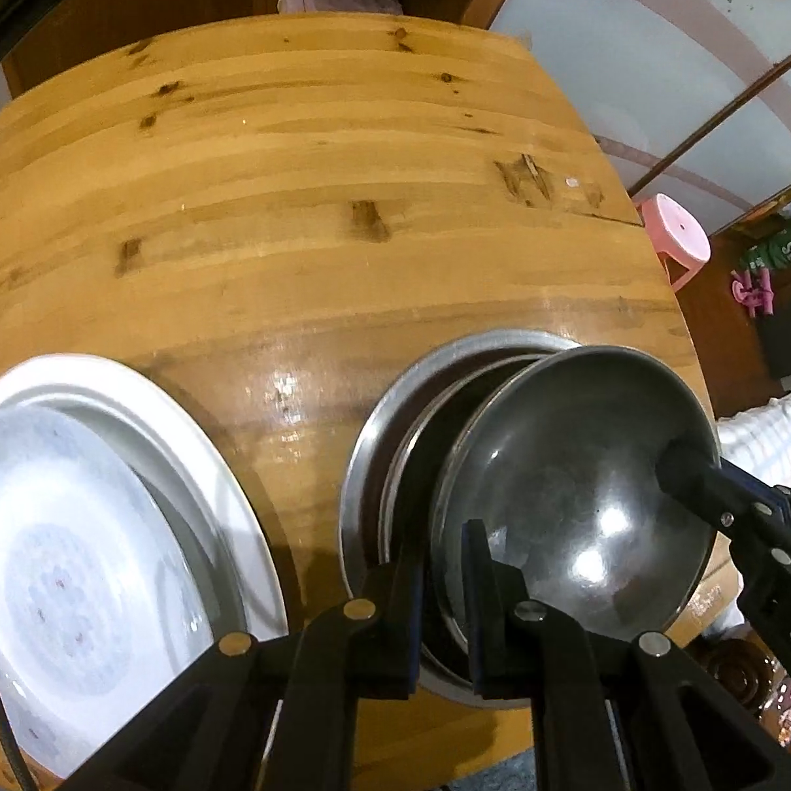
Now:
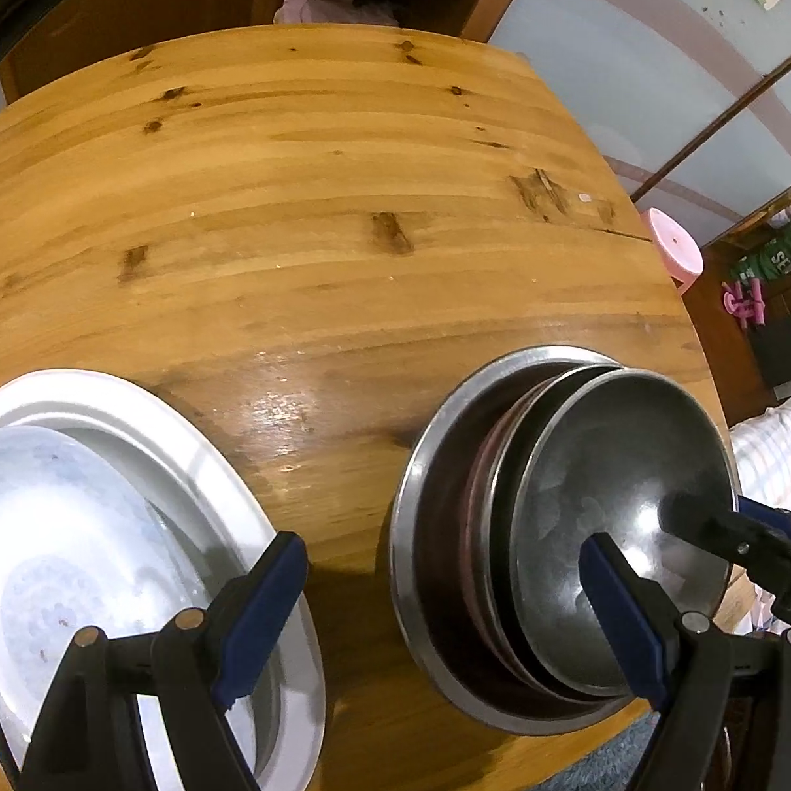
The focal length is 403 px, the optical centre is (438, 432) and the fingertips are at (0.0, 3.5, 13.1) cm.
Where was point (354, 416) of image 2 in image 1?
[326, 394]
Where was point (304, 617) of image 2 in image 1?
[269, 576]
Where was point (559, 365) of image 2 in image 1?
[528, 346]
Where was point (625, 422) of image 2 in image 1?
[597, 399]
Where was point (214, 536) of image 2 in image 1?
[194, 505]
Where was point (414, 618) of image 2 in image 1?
[361, 583]
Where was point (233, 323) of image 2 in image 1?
[218, 308]
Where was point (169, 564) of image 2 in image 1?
[153, 530]
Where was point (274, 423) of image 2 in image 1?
[252, 402]
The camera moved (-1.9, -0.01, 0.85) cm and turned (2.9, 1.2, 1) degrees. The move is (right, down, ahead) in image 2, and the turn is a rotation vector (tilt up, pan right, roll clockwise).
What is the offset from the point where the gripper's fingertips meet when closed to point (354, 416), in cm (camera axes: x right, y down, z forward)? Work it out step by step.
Same point in image 1: (326, 394)
Lens distortion: small
Corrected for the turn = (326, 394) rotated by (-2.9, -1.2, -1) degrees = (317, 416)
Shift in x = 317 - 354 = -37 px
Pixels from centre = 317 - 438 = -121 px
Depth = (focal length * move right - pixels from centre * move ahead) / shift = (403 * (-1.9) - (-121) * 0.85) / (-37) = (-765.7 - (-102.85)) / (-37) = -662.85 / (-37) = 17.9 cm
Right of the camera = (x - centre x) * depth / focal length = (354 - 438) * 17.9 / 403 = -3.7 cm
Down from the camera = (y - centre y) * depth / focal length = (416 - 432) * 17.9 / 403 = -0.7 cm
Offset = (right, down, depth) - fingertips = (-3.7, -0.7, 17.9) - (0.0, 3.5, 13.1) = (-3.7, -4.2, 4.8) cm
Is that point where the fingertips would close? no
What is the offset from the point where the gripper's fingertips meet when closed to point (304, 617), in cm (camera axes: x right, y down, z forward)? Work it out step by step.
Same point in image 1: (269, 576)
Lens distortion: too large to triangulate
Depth: about 12.9 cm
Right of the camera: about -4.9 cm
Down from the camera: about 6.7 cm
Offset = (right, down, depth) - fingertips = (-4.9, 6.7, 12.9) - (0.0, 3.5, 13.1) = (-4.9, 3.2, -0.2) cm
Is that point where the fingertips would close? no
